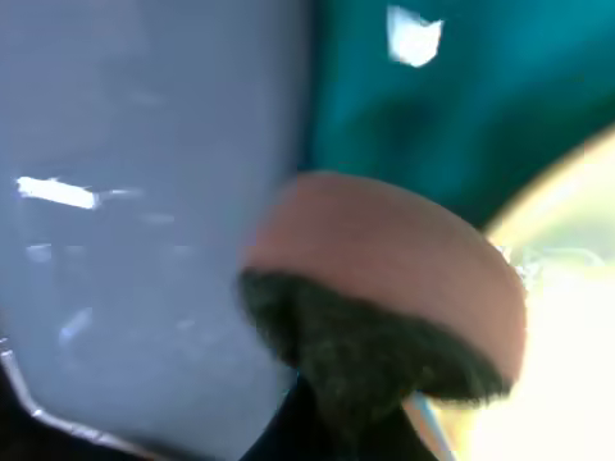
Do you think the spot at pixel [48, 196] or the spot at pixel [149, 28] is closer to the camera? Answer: the spot at pixel [149, 28]
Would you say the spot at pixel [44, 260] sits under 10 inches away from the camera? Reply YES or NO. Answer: YES
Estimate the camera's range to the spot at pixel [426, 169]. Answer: 4.4 inches
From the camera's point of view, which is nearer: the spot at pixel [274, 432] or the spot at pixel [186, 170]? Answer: the spot at pixel [274, 432]
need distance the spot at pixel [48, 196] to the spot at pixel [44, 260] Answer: 1.4 inches
